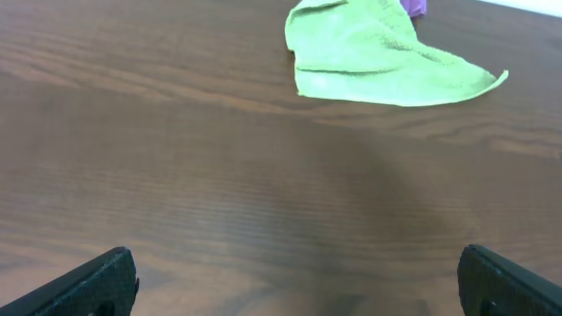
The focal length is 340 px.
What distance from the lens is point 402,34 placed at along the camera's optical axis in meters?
0.423

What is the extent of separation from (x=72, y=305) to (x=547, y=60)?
2.213 feet

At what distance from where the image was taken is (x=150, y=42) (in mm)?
402

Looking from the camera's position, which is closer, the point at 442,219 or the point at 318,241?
the point at 318,241

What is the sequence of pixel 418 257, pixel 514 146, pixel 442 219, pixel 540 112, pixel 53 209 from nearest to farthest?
pixel 53 209, pixel 418 257, pixel 442 219, pixel 514 146, pixel 540 112

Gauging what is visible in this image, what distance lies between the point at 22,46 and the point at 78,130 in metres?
0.138

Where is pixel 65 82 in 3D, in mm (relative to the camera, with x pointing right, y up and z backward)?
(-226, 79, -352)

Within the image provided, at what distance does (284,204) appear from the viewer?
31.6 centimetres

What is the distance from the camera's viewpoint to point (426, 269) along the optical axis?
302mm

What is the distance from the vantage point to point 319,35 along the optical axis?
17.17 inches

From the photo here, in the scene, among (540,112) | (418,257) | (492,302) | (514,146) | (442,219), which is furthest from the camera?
(540,112)

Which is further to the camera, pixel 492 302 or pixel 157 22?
pixel 157 22

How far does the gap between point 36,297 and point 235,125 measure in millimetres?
296

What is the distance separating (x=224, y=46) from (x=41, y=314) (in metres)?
0.393

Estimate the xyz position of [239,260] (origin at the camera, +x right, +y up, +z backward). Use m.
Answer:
(-0.035, -0.086, -0.283)

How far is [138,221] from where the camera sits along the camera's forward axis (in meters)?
0.288

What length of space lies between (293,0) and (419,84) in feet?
0.738

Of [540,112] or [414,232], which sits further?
[540,112]

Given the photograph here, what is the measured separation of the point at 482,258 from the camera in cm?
8.3

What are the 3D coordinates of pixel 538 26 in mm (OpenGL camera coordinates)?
(459, 235, -569)

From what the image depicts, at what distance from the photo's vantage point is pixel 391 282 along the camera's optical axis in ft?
0.957

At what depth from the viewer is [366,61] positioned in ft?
1.351

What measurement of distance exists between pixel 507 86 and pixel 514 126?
7.7 centimetres
